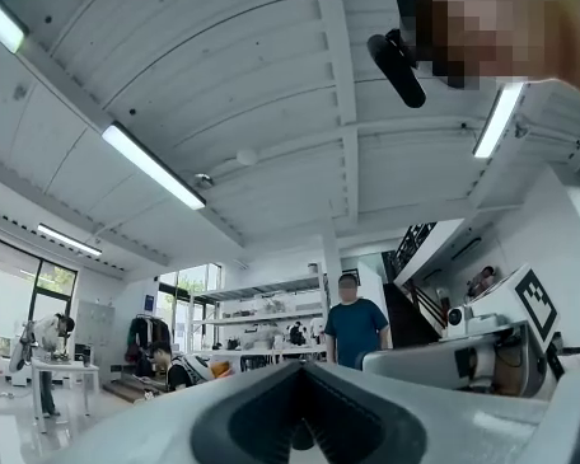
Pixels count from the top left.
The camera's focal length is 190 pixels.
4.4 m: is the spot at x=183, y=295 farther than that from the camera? Yes
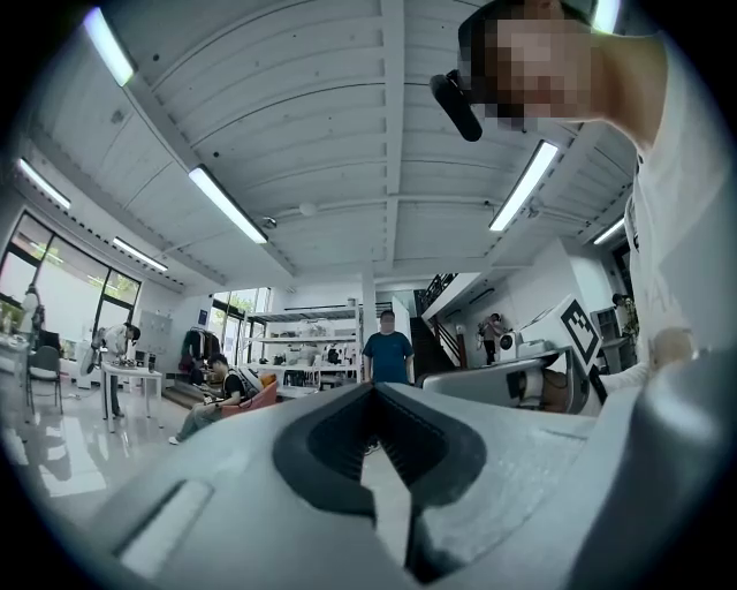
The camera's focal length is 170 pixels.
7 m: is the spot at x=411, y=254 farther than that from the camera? No
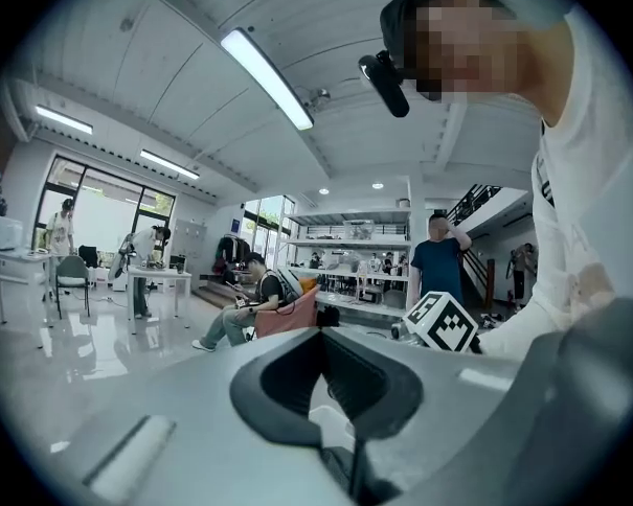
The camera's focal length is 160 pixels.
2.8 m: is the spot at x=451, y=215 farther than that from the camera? Yes
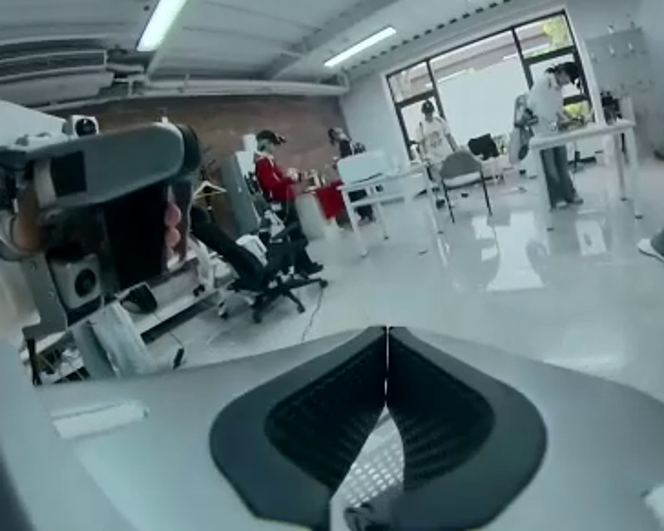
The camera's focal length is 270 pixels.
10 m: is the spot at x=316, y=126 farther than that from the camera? No
